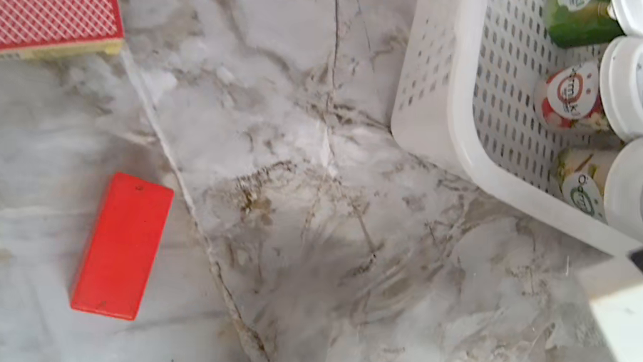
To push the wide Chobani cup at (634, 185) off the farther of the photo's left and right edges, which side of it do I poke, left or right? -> right
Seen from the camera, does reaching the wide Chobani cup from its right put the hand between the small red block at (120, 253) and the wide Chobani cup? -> no
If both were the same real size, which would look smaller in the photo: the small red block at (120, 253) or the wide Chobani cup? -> the wide Chobani cup
